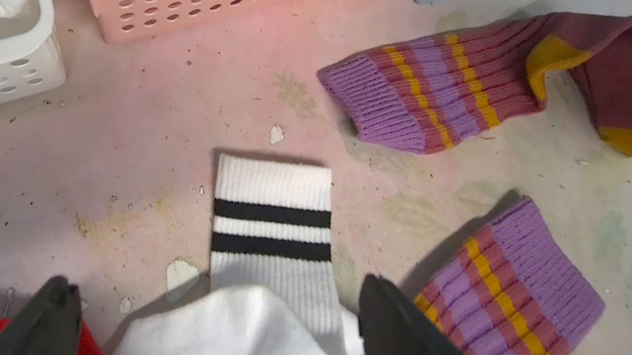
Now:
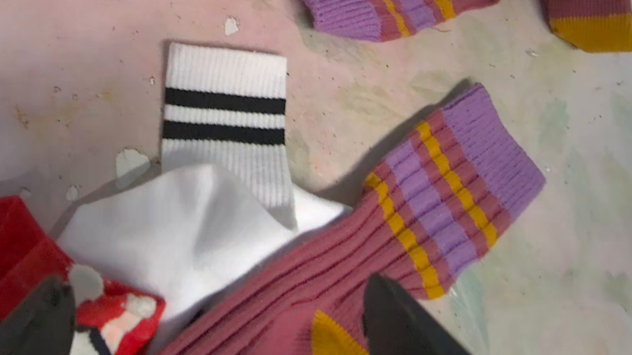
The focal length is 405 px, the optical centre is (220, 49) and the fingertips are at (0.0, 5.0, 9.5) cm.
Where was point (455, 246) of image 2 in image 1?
out of view
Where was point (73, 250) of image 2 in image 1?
out of view
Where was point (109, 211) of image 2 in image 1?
[162, 330]
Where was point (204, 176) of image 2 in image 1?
[254, 299]
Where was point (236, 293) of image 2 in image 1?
out of view
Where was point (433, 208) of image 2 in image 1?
[485, 334]
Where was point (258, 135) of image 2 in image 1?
[304, 250]
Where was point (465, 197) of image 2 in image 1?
[518, 323]
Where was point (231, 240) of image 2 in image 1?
out of view
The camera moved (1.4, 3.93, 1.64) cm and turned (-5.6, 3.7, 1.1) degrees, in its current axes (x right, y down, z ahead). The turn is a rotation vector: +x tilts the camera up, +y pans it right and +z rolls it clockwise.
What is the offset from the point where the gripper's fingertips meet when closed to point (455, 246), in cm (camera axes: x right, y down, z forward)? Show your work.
Same point in image 1: out of view, so can't triangulate
Estimated depth ≈ 23.4 cm
Right of the camera ≈ 13.6 cm
Down from the camera ≈ 10.6 cm
From the fingertips = (right, down, depth) − fingertips = (13.6, 10.6, 23.4) − (0.0, 5.0, 9.5) = (13.6, 5.6, 13.9) cm
Would closing now pinch that exact spot? no
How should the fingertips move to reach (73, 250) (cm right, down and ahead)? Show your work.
Same point in image 1: out of view, so can't triangulate
Estimated depth ≈ 19.8 cm
Right of the camera ≈ -7.1 cm
Down from the camera ≈ 9.1 cm
From the fingertips = (right, down, depth) − fingertips = (-7.1, 9.1, 19.8) − (0.0, 5.0, 9.5) = (-7.1, 4.1, 10.3) cm
Would closing now pinch that exact spot? no
